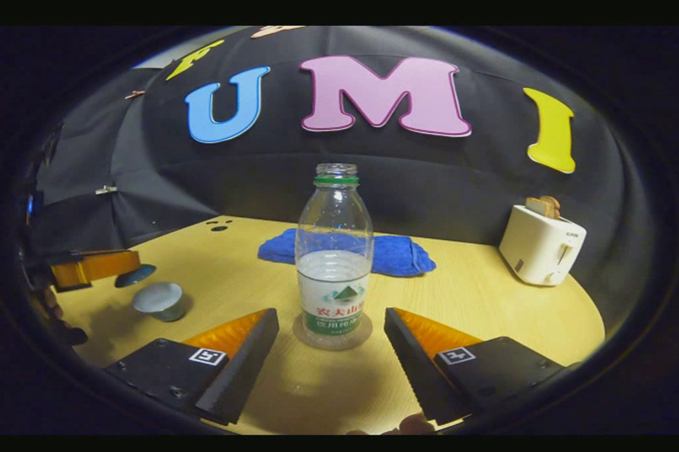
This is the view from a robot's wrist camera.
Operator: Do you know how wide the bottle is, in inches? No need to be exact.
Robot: around 3 inches
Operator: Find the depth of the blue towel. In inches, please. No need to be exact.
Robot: around 17 inches
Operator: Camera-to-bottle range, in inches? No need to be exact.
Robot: around 7 inches
